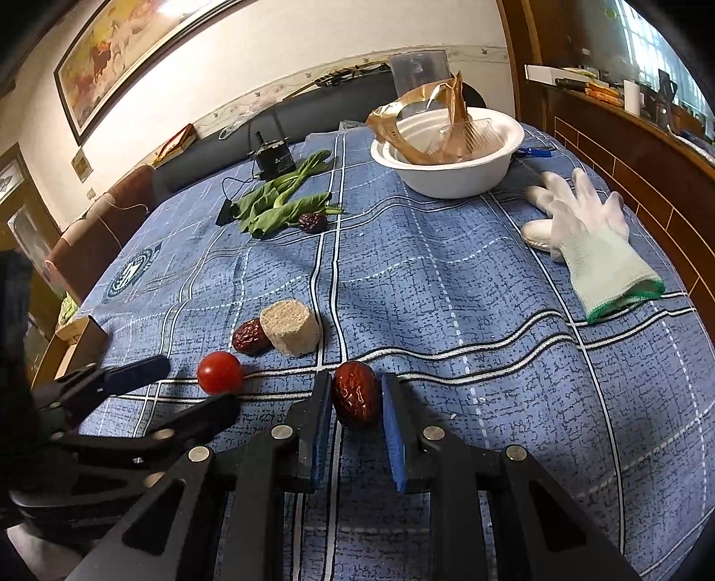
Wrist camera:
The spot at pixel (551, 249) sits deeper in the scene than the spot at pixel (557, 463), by 6.6 centimeters.
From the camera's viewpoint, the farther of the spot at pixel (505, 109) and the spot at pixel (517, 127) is the spot at pixel (505, 109).
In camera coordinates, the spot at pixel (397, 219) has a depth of 20.7 centimeters.
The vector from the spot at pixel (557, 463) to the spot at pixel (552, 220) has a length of 14.7 centimeters.
